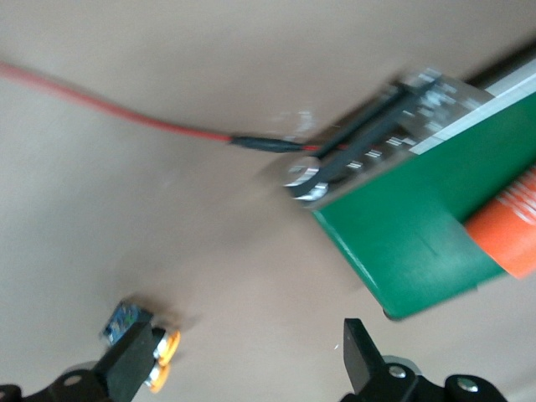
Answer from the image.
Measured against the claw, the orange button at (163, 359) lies left.
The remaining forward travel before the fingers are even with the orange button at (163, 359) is 18.7 centimetres.
